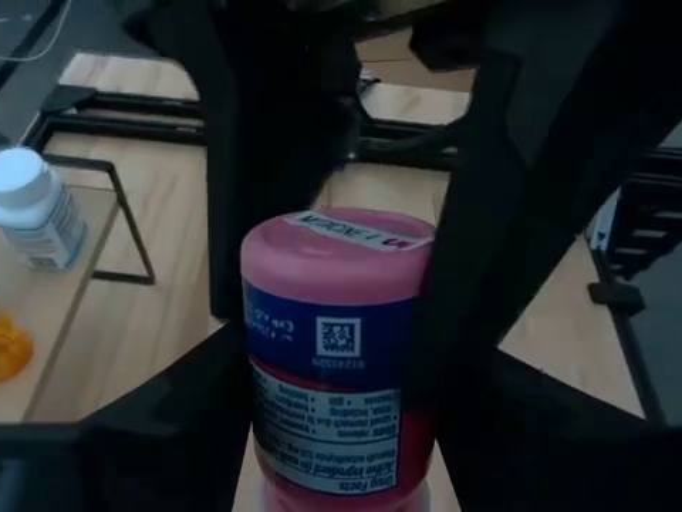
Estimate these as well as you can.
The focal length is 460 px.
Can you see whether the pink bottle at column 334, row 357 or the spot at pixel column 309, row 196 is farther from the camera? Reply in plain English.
Measured from the camera, the farther of the pink bottle at column 334, row 357 and the spot at pixel column 309, row 196 is the spot at pixel column 309, row 196.
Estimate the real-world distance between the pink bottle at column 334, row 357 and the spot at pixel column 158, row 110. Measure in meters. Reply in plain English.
A string stretched from the pink bottle at column 334, row 357 to the spot at pixel column 158, row 110 would measure 0.671 m.
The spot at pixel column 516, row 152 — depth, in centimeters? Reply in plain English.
The range from the camera to the spot at pixel column 516, row 152 is 6.4 cm.
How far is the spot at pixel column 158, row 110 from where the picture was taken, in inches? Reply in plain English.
In this image, the depth of the spot at pixel column 158, row 110 is roughly 25.5 in.
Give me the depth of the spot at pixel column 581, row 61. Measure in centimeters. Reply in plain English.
From where the picture was taken, the spot at pixel column 581, row 61 is about 5.9 cm away.
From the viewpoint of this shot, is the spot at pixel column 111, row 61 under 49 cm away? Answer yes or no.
No
